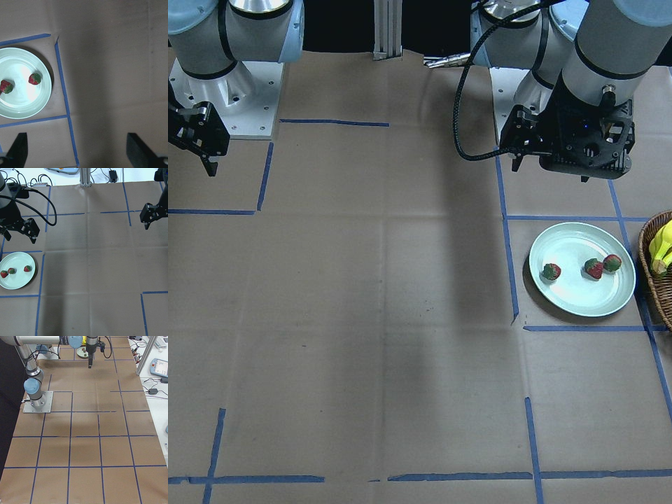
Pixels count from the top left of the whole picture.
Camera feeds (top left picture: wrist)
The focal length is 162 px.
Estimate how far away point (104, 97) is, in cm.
46.1
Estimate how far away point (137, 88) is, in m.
0.453
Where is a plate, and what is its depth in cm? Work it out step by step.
Position in the image: (16, 63)
Endpoints: (14, 47), (14, 118)
Span in pixels = 118 - 47 = 71 px
Physical span ≈ 19.7 cm
Depth = focal length * physical span / span in pixels = 162 * 19.7 / 71 = 44.9 cm
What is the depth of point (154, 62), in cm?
43.2
